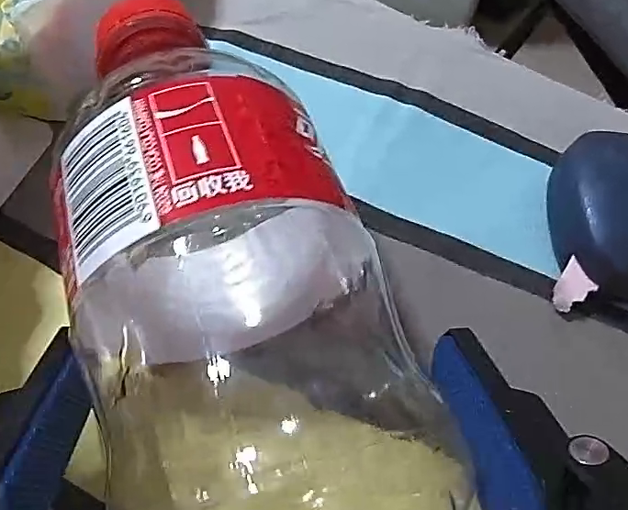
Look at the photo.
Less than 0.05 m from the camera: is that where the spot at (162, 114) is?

no

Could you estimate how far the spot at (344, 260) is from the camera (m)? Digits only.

0.099

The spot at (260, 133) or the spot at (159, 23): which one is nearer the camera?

spot at (260, 133)

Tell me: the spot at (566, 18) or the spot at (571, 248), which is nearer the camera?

spot at (571, 248)

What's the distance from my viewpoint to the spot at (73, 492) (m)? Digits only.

0.116

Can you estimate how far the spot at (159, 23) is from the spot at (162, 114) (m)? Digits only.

0.045

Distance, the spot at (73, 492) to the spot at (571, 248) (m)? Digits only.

0.150

